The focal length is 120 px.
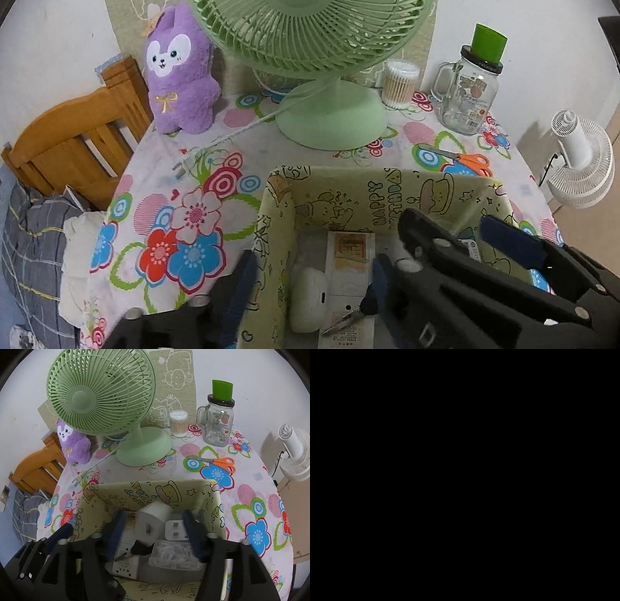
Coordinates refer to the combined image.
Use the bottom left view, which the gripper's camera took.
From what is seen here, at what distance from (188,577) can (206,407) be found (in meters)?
0.380

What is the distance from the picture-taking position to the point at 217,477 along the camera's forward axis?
249 millimetres

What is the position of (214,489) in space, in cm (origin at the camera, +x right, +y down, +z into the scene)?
(7.5, 1.0, 13.4)

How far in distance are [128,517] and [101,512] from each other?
5.1 centimetres

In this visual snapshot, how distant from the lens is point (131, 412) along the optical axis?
6.65 inches

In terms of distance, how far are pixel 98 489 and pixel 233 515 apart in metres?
0.251

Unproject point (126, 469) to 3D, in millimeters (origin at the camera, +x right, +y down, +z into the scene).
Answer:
(-74, -32, 314)

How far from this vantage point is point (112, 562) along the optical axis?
172 millimetres

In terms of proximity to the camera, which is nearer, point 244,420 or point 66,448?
point 66,448

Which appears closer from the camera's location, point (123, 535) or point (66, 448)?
point (123, 535)

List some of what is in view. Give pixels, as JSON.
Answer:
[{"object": "floral table", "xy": [258, 504]}]

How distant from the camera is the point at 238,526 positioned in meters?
0.178

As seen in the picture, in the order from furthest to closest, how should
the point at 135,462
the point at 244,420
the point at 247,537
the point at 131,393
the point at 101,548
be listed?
the point at 244,420, the point at 135,462, the point at 247,537, the point at 131,393, the point at 101,548

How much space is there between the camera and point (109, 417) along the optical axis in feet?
0.538

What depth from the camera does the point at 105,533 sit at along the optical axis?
7.7cm

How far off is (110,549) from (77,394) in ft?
0.648

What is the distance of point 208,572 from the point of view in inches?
1.71

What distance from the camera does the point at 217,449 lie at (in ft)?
0.977
